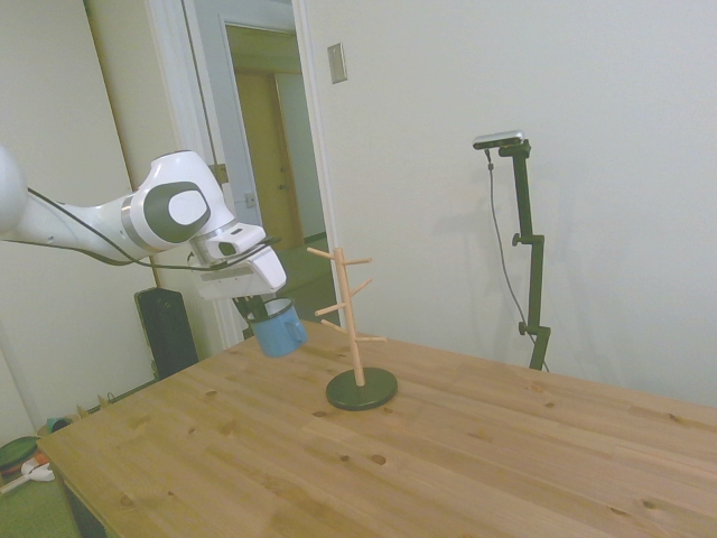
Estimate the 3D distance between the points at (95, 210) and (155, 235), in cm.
12.1
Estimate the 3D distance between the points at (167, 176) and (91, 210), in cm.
12.2
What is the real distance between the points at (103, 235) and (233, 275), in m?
0.198
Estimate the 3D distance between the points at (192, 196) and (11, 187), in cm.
22.8
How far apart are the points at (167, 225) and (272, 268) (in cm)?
17.1
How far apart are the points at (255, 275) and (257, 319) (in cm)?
10.7
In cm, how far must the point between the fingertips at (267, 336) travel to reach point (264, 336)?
1.6
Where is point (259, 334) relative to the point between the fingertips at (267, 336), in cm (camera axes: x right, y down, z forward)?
-1.2, -0.6, -1.1
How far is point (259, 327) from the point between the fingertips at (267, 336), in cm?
3.0
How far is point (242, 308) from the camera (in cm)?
78.9
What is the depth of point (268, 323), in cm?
80.3
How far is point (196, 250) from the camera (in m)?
0.716
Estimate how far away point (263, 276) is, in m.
0.701
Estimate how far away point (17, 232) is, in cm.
51.1
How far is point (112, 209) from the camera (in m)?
0.633
